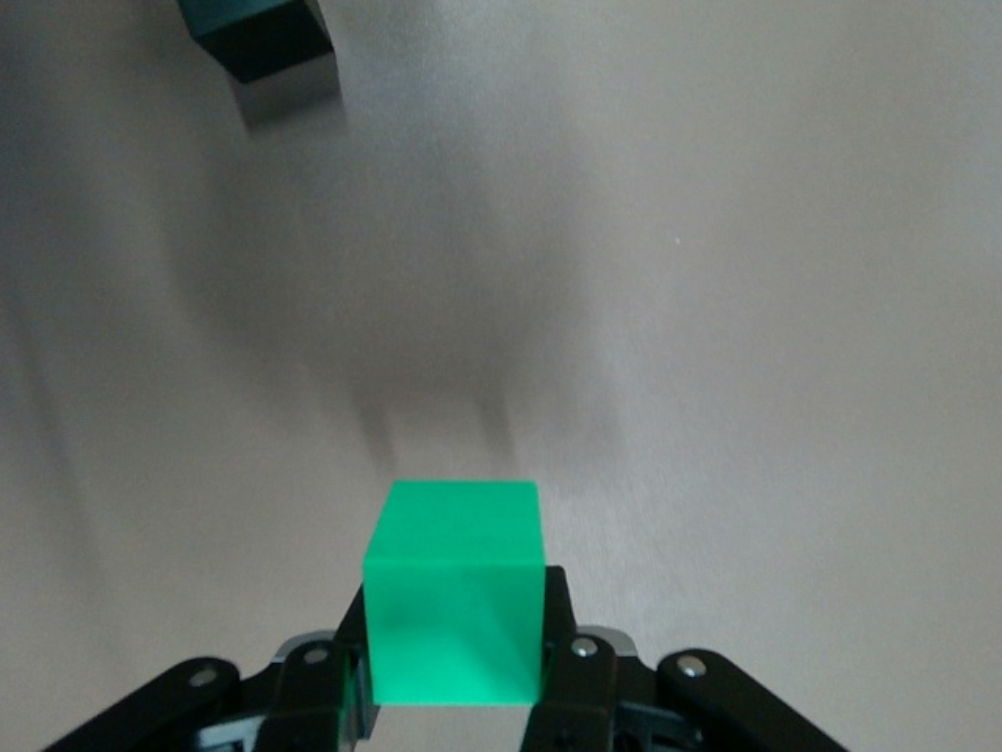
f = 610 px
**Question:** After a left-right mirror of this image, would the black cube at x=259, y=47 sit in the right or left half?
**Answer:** Right

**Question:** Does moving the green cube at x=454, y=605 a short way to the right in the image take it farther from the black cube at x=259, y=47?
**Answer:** Yes

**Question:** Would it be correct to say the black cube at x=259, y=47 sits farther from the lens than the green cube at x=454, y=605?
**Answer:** Yes

